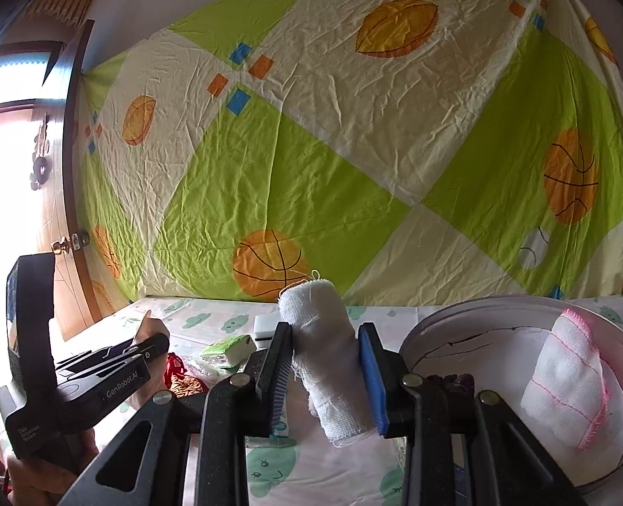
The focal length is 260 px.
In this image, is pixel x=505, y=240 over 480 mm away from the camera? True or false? False
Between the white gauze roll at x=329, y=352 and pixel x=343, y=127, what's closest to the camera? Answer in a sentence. Looking at the white gauze roll at x=329, y=352 and pixel x=343, y=127, what sits nearer the lens is the white gauze roll at x=329, y=352.
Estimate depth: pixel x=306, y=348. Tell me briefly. Looking through the camera, pixel x=306, y=348 is about 113 mm away.
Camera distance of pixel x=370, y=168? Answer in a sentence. In this image, the depth of pixel x=370, y=168 is roughly 355 mm.
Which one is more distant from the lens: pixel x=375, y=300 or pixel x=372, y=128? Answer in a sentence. Of the pair pixel x=375, y=300 and pixel x=372, y=128, the one farther out is pixel x=375, y=300.
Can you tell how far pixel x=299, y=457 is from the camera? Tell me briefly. Along the camera's viewing axis, pixel x=299, y=457 is 174 mm out.
